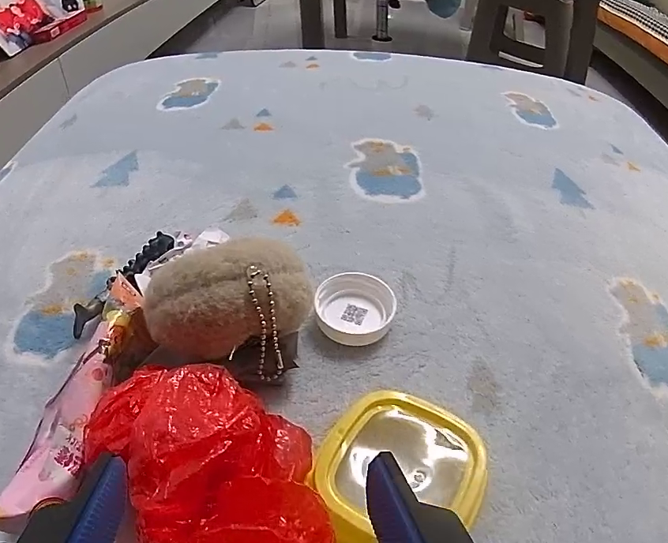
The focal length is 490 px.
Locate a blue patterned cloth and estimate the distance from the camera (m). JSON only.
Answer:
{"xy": [520, 225], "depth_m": 0.315}

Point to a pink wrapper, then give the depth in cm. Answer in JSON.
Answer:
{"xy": [66, 438], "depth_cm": 16.0}

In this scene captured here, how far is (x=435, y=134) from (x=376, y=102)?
7.7cm

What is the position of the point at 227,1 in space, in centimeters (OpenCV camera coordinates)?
(-57.9, -174.6, 269.6)

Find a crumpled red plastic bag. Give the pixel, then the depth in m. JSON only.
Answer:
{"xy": [220, 493], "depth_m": 0.121}

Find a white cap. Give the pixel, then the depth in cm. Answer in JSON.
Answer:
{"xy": [356, 309], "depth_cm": 24.7}

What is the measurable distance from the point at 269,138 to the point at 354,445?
0.917ft

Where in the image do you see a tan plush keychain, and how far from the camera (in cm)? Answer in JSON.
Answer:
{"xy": [228, 304], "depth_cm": 17.8}

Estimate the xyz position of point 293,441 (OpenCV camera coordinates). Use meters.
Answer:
(-0.013, 0.056, 0.154)

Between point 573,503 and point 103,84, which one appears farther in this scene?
point 103,84

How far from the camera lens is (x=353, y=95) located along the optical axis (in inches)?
18.16

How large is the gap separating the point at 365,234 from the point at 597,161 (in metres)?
0.268

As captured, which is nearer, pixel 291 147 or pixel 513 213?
pixel 513 213

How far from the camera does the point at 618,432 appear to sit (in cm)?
20.1

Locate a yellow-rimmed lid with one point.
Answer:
(409, 463)

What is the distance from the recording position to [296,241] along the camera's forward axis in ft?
0.950

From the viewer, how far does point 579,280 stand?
0.279 metres

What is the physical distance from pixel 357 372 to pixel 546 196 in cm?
22.3

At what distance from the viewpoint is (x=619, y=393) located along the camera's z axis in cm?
21.8

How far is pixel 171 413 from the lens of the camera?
0.454 feet

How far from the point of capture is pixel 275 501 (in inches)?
4.57

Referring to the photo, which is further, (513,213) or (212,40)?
(212,40)

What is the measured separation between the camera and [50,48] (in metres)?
0.932
